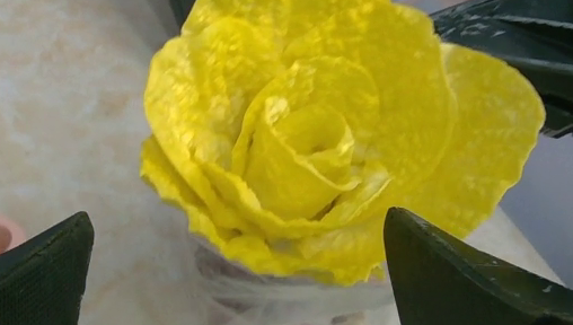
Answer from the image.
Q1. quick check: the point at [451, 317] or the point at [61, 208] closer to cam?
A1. the point at [451, 317]

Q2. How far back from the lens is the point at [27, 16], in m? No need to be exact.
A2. approximately 0.53 meters

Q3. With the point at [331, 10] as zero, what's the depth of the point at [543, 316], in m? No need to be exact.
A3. approximately -0.12 meters

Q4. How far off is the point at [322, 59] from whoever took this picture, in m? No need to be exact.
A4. approximately 0.20 meters

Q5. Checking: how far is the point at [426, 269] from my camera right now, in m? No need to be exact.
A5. approximately 0.12 meters

